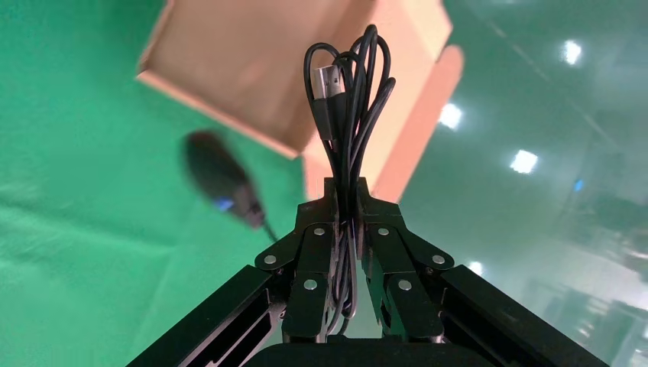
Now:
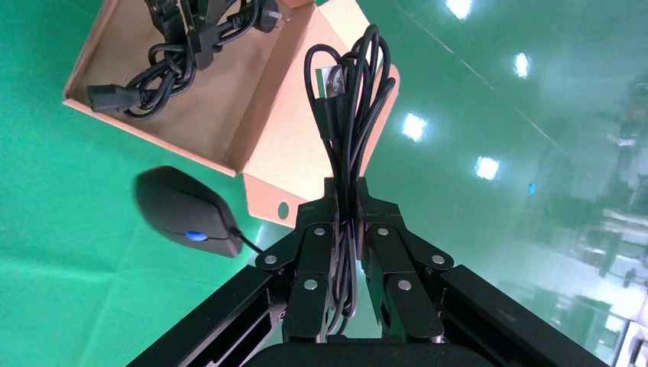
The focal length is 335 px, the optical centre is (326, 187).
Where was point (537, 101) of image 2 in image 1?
[589, 93]
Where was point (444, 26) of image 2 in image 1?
[497, 6]
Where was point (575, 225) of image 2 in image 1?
[619, 227]
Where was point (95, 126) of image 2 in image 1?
[161, 99]
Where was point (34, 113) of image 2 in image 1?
[107, 84]
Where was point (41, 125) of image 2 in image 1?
[113, 97]
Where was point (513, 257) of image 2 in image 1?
[553, 255]
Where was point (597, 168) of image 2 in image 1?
out of view
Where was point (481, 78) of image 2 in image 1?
[534, 67]
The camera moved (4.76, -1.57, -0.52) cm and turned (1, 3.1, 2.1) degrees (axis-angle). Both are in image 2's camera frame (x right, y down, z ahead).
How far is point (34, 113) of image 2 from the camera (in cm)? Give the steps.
In image 1: (107, 84)
Lens distortion: small
Without the rotation = (107, 84) rotated by (-1, -3.1, -2.1) degrees = (78, 95)
Disparity in x = 78 - 34 = 44 px
Pixels from centre = 78 - 326 = -248 px
Depth = (focal length * move right - pixels from centre * move ahead) / disparity = (335 * 4.76 - (-248) * (-0.52)) / 44 = (1594.6 - 128.96) / 44 = 1465.64 / 44 = 33.3 cm
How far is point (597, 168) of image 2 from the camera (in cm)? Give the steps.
In image 1: out of view, so can't triangulate
Depth by eye: about 113.9 cm
